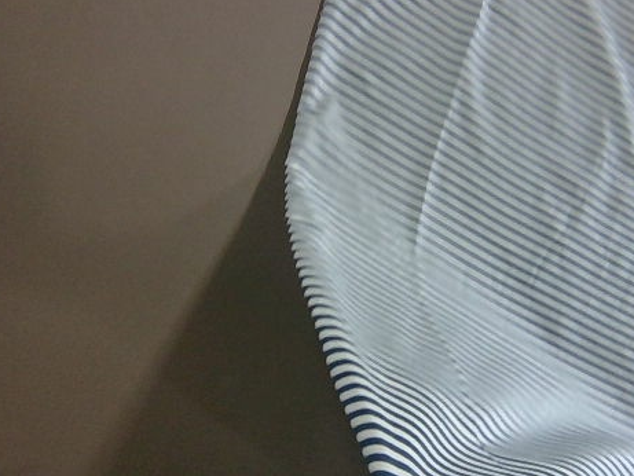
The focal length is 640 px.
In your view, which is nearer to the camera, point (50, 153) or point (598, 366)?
point (50, 153)

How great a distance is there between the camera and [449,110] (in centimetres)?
35.8

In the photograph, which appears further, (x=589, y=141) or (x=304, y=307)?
(x=589, y=141)

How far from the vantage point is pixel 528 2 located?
14.80 inches

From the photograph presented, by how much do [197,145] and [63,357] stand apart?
0.115 meters

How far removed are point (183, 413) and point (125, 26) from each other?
0.601ft

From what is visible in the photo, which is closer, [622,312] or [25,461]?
[25,461]

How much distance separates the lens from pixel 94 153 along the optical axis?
0.298 metres

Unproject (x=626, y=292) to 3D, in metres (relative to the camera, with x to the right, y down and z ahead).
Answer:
(0.191, 0.034, 0.390)

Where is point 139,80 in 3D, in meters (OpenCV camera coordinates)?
(-0.084, -0.074, 0.305)

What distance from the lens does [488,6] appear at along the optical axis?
36.7cm

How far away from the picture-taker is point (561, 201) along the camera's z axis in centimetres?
38.0

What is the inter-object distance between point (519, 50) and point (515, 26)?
14 mm

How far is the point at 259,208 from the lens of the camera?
1.047ft

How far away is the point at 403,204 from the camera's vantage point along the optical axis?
34.8 centimetres

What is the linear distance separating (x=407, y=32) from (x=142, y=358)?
220 millimetres

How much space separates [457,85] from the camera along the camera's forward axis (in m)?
0.359

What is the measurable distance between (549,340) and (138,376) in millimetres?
238

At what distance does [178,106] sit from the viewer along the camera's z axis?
1.018 ft

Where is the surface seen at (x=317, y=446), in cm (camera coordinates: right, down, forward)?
(0.0, 10.3, 31.7)

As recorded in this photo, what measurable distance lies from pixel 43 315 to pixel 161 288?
5.2cm
